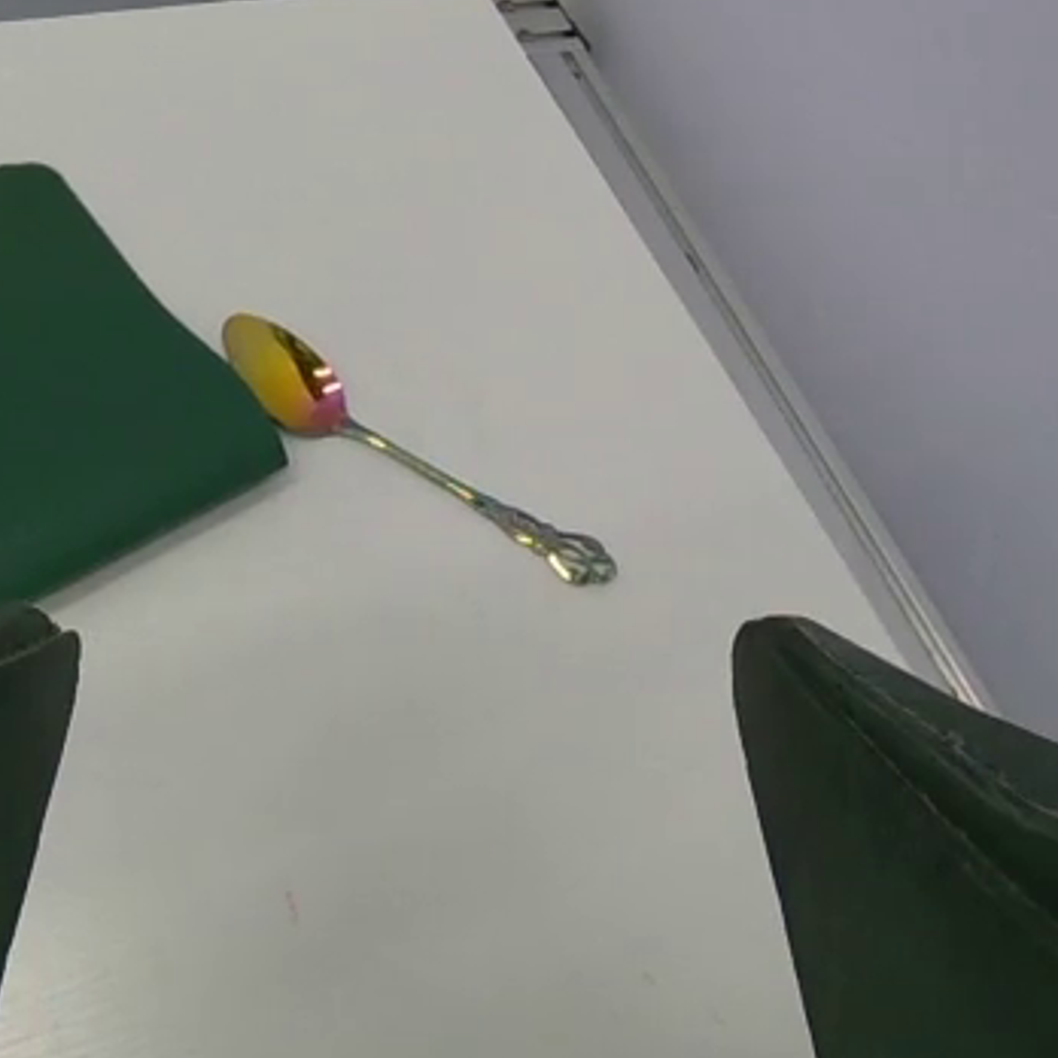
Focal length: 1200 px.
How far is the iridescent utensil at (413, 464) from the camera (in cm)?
52.5
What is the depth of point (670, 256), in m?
0.68
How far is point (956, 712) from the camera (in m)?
0.11
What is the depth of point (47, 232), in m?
0.56
